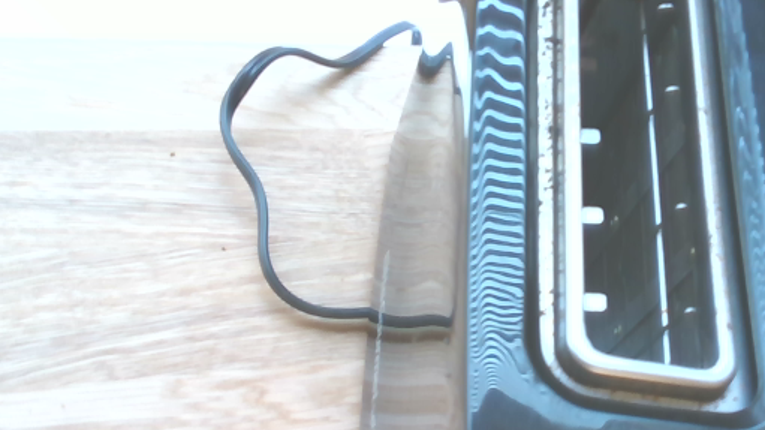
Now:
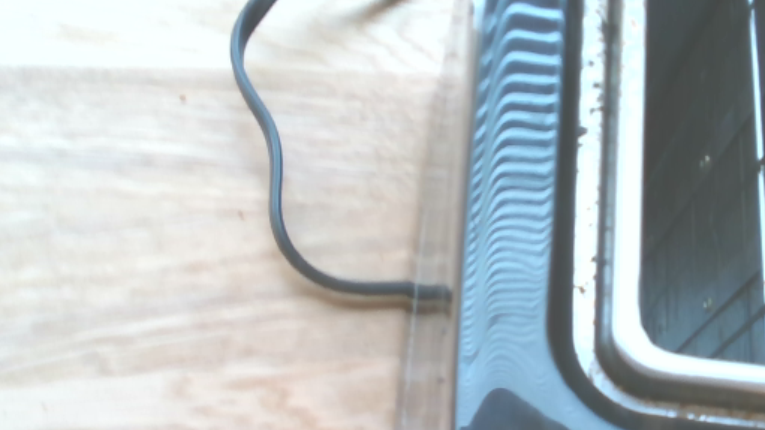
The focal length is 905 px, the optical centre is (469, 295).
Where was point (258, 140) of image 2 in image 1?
[238, 188]
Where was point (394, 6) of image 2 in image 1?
[350, 75]
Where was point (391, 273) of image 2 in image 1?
[351, 291]
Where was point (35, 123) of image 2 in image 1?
[50, 177]
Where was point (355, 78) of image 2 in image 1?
[316, 134]
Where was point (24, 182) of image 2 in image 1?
[42, 224]
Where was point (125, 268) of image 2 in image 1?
[127, 292]
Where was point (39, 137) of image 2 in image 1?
[54, 188]
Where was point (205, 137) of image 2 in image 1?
[192, 184]
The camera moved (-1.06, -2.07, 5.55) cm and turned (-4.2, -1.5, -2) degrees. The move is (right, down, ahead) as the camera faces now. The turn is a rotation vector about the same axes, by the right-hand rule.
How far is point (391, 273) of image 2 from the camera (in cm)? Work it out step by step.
Match in image 1: (351, 291)
Lens distortion: small
Corrected for the turn = (351, 291) rotated by (4.2, 1.5, 2) degrees = (376, 221)
Shift in y = 221 - 273 = -52 px
Pixels from centre = 221 - 295 = -74 px
Depth = (focal length * move down - pixels from centre * move ahead) / shift = (905 * (-2.07) - (-74) * 5.55) / (-52) = (-1873.35 - (-410.7)) / (-52) = -1462.65 / (-52) = 28.1 cm
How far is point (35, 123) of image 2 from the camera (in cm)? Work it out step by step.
Match in image 1: (50, 177)
Lens distortion: small
Corrected for the turn = (50, 177) rotated by (4.2, 1.5, 2) degrees = (79, 96)
Shift in x = 79 - 35 = 44 px
Pixels from centre = 79 - 469 = -390 px
Depth = (focal length * move right - pixels from centre * move ahead) / shift = (905 * (-1.06) - (-390) * 5.55) / 44 = (-959.3 - (-2164.5)) / 44 = 1205.2 / 44 = 27.4 cm
